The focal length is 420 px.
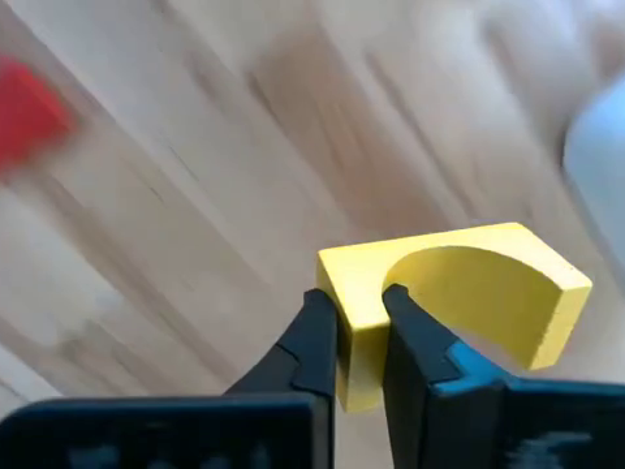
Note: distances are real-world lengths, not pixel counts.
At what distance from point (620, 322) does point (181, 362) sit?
0.23 metres

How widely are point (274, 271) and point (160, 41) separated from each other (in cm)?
9.6

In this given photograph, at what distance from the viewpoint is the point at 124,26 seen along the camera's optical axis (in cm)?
14.7

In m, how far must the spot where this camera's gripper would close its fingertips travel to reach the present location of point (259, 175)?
0.08

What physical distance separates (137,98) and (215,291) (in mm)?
78

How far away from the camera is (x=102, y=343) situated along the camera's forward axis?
6.41 inches

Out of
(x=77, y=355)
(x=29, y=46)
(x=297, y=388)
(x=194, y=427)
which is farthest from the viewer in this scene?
(x=77, y=355)

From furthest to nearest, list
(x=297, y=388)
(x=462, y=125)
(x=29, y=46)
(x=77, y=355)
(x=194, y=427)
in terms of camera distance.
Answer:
(x=462, y=125), (x=77, y=355), (x=29, y=46), (x=297, y=388), (x=194, y=427)

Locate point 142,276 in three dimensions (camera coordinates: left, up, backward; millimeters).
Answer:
(66, -16, -162)

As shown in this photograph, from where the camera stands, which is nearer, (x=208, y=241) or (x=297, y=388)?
(x=297, y=388)

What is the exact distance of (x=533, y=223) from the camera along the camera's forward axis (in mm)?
201

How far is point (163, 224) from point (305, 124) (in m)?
0.07

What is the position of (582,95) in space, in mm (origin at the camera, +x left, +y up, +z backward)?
(-126, 65, -195)

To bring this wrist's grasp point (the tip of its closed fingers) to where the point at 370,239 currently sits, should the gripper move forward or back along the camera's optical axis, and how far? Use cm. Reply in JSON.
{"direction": "forward", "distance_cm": 7.3}

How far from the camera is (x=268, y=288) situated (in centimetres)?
17.5

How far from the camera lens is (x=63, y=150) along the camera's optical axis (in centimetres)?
14.8

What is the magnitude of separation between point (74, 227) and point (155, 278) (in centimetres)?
3.4

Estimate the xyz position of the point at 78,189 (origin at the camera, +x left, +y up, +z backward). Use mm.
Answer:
(85, 16, -152)

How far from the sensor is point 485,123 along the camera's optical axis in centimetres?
18.6

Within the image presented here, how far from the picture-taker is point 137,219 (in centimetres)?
15.8

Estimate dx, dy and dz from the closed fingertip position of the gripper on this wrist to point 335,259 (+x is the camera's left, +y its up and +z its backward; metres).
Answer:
(0.004, 0.013, 0.006)

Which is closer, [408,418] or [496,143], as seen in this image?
[408,418]

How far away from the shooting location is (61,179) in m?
0.15

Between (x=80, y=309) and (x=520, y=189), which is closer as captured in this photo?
(x=80, y=309)

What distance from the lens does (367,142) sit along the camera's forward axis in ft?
0.57

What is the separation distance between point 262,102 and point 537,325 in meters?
0.12

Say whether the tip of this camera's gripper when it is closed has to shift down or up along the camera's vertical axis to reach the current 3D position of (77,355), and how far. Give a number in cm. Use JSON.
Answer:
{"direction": "down", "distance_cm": 2.8}
